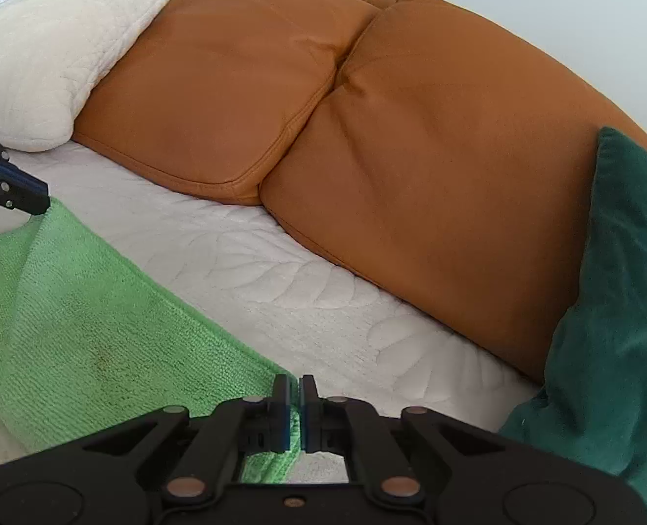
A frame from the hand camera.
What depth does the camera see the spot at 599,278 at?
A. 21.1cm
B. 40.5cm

A

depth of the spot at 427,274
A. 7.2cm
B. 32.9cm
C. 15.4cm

B

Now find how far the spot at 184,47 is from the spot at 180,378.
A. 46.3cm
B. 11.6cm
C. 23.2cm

A

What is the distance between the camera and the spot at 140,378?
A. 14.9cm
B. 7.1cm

A

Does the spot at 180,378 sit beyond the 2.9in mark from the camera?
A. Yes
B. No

A

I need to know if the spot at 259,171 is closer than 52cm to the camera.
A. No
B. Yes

B

